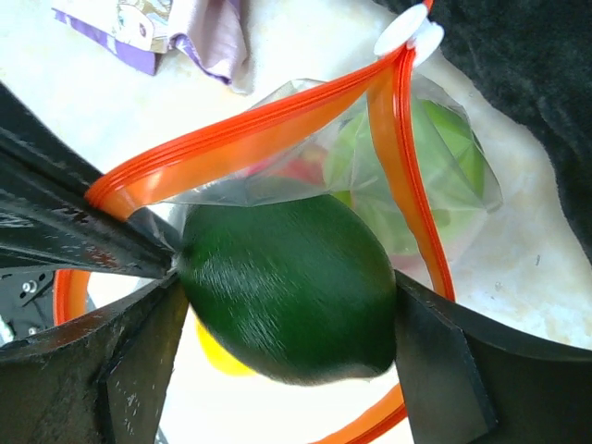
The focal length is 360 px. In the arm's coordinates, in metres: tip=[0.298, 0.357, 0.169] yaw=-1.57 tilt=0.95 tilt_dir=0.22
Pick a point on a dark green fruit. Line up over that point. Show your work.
Dark green fruit: pixel (287, 281)
Spot straight below the gripper: (286, 274)
Gap right in the picture ≈ 0.014 m
Gap up in the picture ≈ 0.002 m
Picture right, in the arm's axes = (cos(yaw), sin(yaw)) = (cos(-1.57), sin(-1.57)) = (0.001, -1.000)
Picture up, in the arm's axes = (-sin(yaw), cos(yaw)) = (1.000, 0.001)
Move = gap right × picture right + gap up × picture up = 0.014 × (0.001, -1.000) + 0.002 × (1.000, 0.001) = (0.002, -0.014) m
Goal = tip + move = (0.298, 0.357) + (0.002, -0.014) = (0.300, 0.343) m
Distance to move = √(0.002² + (-0.014)²) = 0.014 m
Already lined up (within 0.02 m)? 0.014 < 0.02, so yes
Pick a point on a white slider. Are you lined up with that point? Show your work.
White slider: pixel (407, 32)
Spot straight below the gripper: (286, 274)
Gap right in the picture ≈ 0.048 m
Gap up in the picture ≈ 0.068 m
Picture right, in the arm's axes = (cos(yaw), sin(yaw)) = (cos(-1.57), sin(-1.57)) = (0.001, -1.000)
Picture up, in the arm's axes = (-sin(yaw), cos(yaw)) = (1.000, 0.001)
Move = gap right × picture right + gap up × picture up = 0.048 × (0.001, -1.000) + 0.068 × (1.000, 0.001) = (0.068, -0.048) m
Goal = tip + move = (0.298, 0.357) + (0.068, -0.048) = (0.366, 0.309) m
Distance to move = √(0.068² + (-0.048)²) = 0.083 m
Lined up (within 0.02 m)? 0.083 ≥ 0.02, so no
